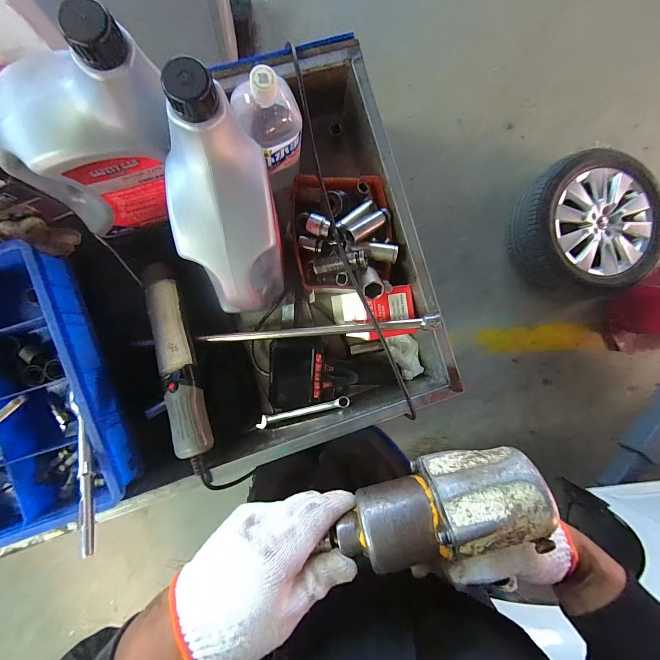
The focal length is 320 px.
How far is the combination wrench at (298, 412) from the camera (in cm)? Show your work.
Opposite edges: (256, 424), (350, 400)
Actual size across the line of sight ~ 17.1 cm
Size in pixels = sqrt((350 - 256)**2 + (424 - 400)**2) = 97 px
Depth = focal length * actual size / size in pixels = 320 * 17.1 / 97 = 56.4 cm
